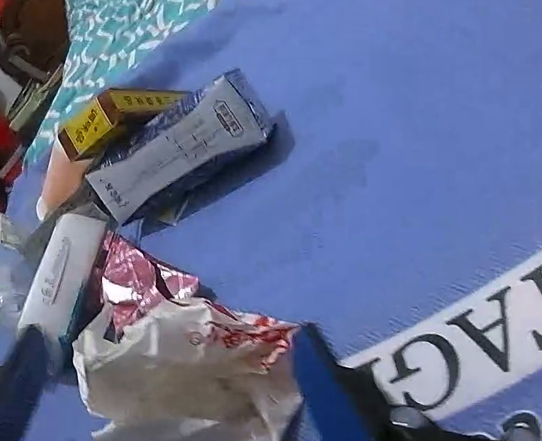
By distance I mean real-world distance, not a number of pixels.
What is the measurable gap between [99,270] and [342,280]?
152mm

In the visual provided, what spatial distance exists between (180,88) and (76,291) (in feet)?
0.880

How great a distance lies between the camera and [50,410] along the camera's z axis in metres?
0.226

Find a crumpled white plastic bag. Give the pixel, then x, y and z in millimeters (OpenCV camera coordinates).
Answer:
[190,373], at (-24, 48, 126)

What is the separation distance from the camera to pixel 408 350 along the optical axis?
5.44 inches

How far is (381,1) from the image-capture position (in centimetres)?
27.9

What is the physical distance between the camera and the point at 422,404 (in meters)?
0.123

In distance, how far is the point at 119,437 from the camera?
0.117 metres

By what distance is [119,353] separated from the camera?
0.379 ft

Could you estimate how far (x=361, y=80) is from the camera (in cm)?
24.2

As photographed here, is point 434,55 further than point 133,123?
No

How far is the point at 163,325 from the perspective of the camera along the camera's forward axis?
122 millimetres

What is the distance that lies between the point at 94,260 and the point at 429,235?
191mm

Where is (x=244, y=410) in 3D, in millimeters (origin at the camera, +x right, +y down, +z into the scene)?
(-7, 64, 135)

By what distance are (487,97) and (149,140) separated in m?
0.190

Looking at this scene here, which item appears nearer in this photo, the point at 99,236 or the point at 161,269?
the point at 161,269

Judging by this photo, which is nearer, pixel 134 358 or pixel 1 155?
pixel 134 358

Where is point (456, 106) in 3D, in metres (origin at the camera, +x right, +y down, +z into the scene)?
(0.092, -0.053, 0.187)
